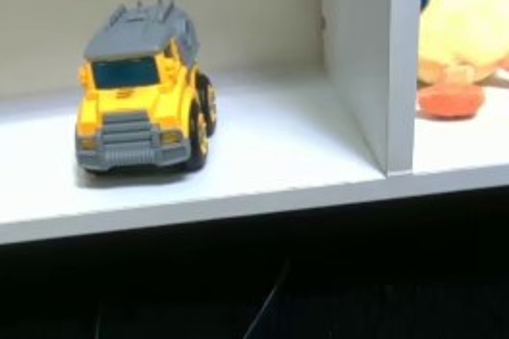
**Question:** one word, left or right: which side of the yellow truck is the yellow duck plush on in the picture?
**Answer:** right

**Question:** Looking at the gripper camera image, is the yellow truck wider than 18 cm? (Y/N)
**Answer:** N

**Question:** On screen, must the yellow duck plush move down or up to reach the yellow truck?
**Answer:** down

